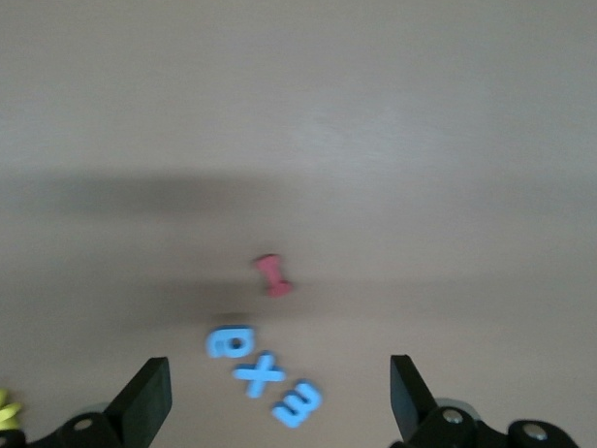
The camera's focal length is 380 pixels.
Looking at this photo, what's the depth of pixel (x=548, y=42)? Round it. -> Around 28 cm.
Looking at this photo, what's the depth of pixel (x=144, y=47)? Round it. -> Around 26 cm.
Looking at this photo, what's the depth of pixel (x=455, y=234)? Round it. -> Around 30 cm.
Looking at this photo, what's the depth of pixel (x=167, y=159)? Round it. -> Around 27 cm.
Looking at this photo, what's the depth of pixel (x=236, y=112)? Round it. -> Around 27 cm.
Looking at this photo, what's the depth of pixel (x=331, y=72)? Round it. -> Around 27 cm.
